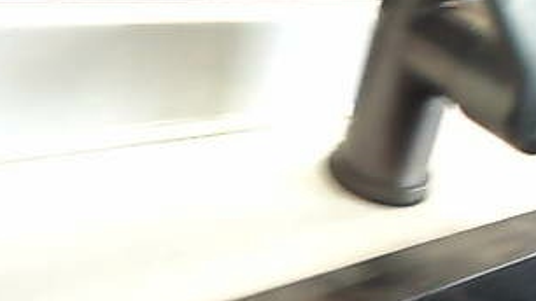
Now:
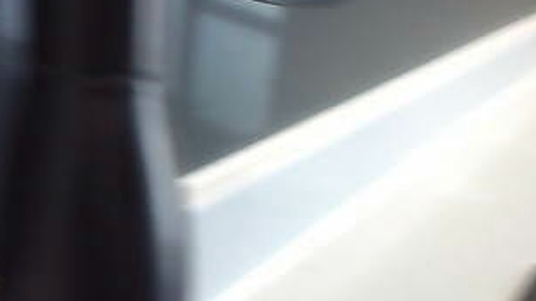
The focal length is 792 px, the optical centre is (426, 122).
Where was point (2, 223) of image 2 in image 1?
out of view
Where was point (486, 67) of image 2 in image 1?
out of view
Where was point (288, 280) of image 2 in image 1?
hidden
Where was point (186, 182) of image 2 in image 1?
hidden
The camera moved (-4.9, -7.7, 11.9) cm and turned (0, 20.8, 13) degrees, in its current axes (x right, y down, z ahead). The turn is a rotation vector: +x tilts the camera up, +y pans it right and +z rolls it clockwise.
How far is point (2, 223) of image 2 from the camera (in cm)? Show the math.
In image 1: out of view, so can't triangulate
Depth ≈ 15.1 cm
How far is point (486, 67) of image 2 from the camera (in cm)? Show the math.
In image 1: out of view, so can't triangulate
Depth ≈ 60.5 cm
